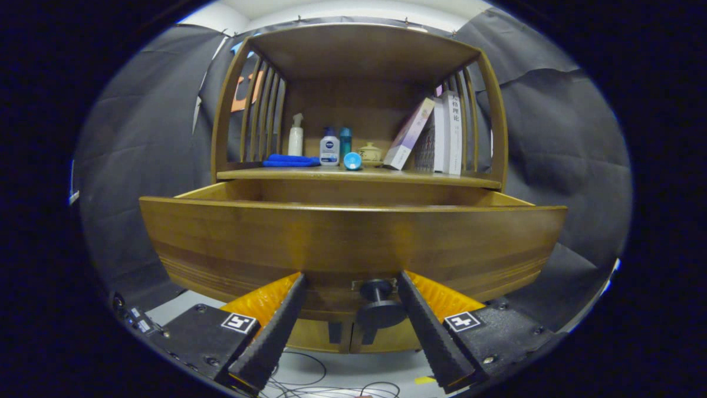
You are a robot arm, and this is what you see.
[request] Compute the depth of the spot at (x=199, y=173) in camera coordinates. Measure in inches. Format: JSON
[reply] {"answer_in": 34.2}
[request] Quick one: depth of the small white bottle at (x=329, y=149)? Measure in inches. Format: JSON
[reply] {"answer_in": 22.0}
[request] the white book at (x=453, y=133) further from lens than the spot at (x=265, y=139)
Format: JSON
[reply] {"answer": false}
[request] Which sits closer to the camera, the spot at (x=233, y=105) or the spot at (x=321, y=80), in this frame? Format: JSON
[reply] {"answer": "spot at (x=321, y=80)"}
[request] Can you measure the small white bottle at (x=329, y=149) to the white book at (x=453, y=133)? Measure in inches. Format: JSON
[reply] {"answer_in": 14.3}
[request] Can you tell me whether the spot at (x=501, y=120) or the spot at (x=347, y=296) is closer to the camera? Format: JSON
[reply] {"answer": "spot at (x=347, y=296)"}
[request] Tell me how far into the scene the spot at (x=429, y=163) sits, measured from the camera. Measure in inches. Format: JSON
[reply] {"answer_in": 19.1}
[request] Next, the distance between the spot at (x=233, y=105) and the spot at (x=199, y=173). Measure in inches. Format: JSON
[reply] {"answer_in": 20.2}
